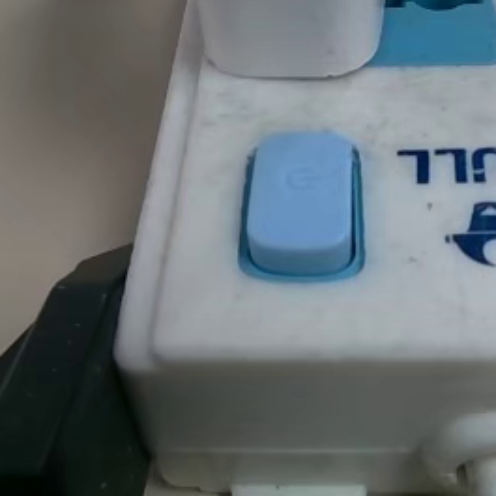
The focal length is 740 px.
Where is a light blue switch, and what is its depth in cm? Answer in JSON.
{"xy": [302, 204], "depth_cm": 7.6}
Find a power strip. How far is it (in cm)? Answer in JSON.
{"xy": [457, 223], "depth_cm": 7.9}
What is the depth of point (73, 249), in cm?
11.7
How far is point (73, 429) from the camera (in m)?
0.062
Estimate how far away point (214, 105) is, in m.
0.092
